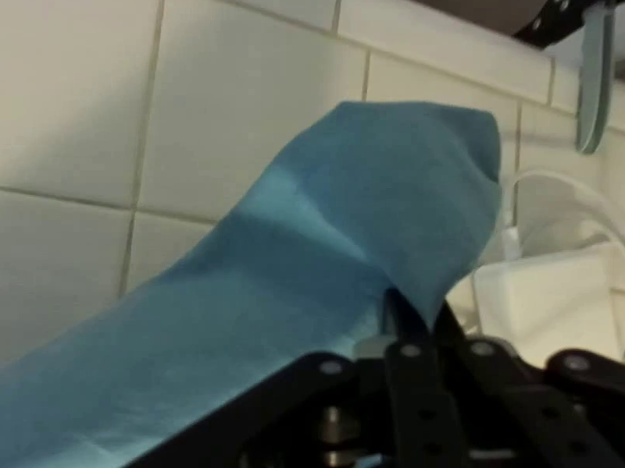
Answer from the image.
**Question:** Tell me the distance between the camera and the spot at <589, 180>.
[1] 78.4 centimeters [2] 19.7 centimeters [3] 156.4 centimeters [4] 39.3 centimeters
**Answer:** [4] 39.3 centimeters

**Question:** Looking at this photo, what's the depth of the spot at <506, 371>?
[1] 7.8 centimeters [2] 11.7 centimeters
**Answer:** [2] 11.7 centimeters

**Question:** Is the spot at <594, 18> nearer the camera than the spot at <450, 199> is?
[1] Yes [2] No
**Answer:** [2] No

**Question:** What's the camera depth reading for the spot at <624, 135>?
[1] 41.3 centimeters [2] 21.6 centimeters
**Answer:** [1] 41.3 centimeters

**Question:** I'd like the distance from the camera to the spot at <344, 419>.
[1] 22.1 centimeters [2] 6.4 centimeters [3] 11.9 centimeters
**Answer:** [3] 11.9 centimeters

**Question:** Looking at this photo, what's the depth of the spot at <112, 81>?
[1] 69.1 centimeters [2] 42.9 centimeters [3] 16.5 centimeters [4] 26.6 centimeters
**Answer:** [4] 26.6 centimeters

